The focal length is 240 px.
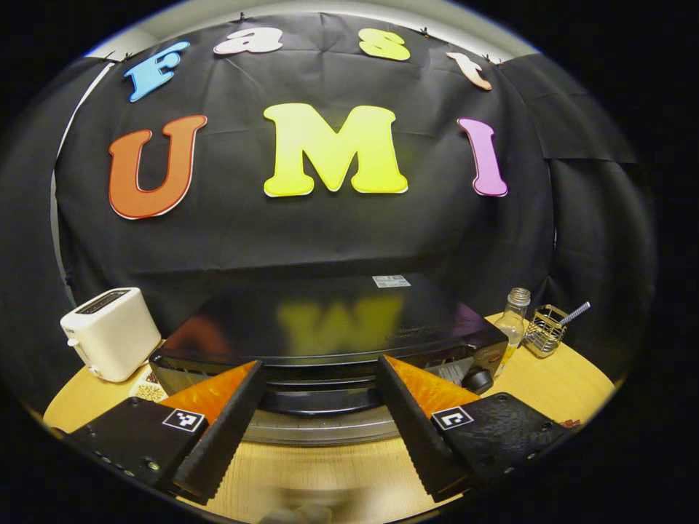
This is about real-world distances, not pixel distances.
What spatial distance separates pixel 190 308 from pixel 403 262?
0.51 meters

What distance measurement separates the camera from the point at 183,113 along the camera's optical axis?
1.118 feet

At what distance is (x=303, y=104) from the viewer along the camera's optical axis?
42.1 cm

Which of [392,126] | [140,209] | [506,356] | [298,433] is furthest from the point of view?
[392,126]

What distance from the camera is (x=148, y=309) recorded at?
0.36 metres

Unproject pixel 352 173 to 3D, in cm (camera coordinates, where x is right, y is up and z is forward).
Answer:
(1.0, 21.9, 47.6)

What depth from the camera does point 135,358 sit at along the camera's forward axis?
26.1cm

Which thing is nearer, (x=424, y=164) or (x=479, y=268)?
(x=424, y=164)

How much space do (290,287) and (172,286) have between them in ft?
1.11

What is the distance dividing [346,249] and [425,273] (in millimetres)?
207

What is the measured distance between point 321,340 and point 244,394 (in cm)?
8.7

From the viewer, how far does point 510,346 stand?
0.861 feet

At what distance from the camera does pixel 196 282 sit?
422 mm

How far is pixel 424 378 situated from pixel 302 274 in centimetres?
39.8

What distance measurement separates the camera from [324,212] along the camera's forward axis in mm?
475

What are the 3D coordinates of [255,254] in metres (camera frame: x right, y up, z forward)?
(-0.192, 0.019, 0.451)

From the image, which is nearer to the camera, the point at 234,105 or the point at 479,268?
the point at 234,105

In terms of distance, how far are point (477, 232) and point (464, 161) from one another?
0.22 metres

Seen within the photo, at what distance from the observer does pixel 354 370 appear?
0.15 metres

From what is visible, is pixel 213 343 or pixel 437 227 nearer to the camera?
pixel 213 343

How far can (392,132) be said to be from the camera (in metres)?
0.48

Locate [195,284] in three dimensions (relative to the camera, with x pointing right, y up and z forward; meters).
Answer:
(-0.332, -0.056, 0.422)

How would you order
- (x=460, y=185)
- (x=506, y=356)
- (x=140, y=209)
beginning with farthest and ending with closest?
(x=460, y=185) > (x=140, y=209) > (x=506, y=356)
